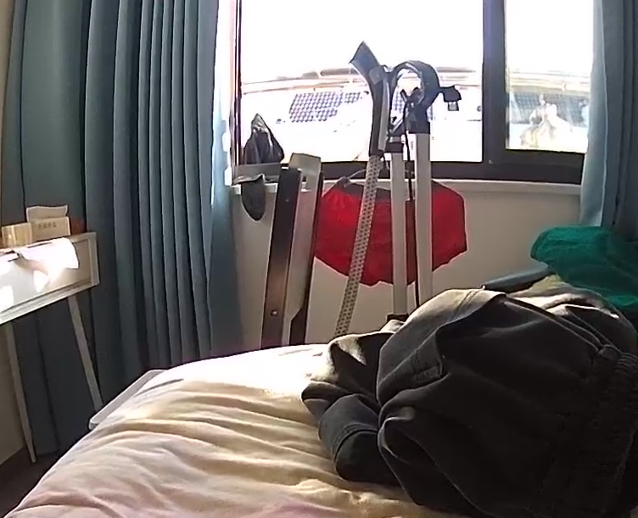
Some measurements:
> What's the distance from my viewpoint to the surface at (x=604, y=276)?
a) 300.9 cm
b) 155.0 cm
b
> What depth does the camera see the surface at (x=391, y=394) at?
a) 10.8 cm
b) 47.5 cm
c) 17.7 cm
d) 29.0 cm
b
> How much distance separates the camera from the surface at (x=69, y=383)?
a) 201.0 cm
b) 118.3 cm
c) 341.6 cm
a
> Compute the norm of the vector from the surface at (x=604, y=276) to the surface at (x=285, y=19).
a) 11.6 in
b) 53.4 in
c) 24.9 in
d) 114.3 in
b
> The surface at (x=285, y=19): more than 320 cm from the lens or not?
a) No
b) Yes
a
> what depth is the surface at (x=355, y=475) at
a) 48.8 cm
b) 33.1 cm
a
